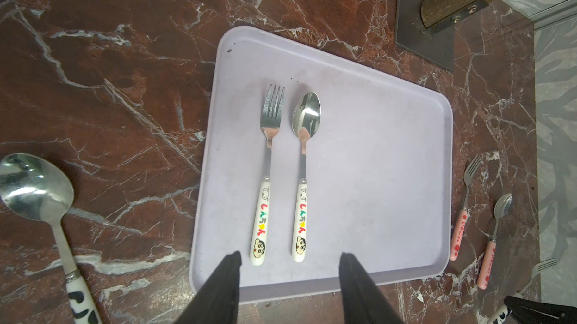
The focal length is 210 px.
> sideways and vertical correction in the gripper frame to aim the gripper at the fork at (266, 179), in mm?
Move the gripper 25 mm left and 48 mm down.
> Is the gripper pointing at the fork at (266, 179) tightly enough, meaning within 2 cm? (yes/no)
no
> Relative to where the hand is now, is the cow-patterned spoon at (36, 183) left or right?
Left, that's it.
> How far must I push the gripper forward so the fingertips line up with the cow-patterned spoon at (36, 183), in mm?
Around 63 mm to go.
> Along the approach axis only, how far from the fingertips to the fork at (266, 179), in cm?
Approx. 12.9 cm.
